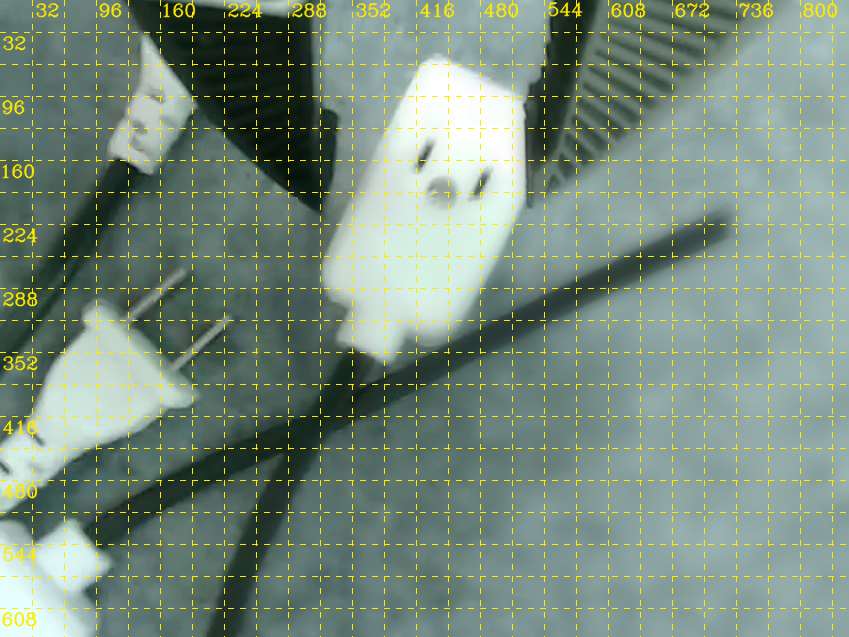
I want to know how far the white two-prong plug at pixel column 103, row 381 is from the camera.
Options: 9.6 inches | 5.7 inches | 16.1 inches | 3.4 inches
5.7 inches
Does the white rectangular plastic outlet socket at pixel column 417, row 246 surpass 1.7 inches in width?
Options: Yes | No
No
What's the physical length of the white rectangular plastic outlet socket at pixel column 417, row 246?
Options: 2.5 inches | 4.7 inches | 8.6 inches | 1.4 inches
2.5 inches
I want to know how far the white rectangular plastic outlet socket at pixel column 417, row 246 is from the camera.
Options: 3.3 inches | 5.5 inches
5.5 inches
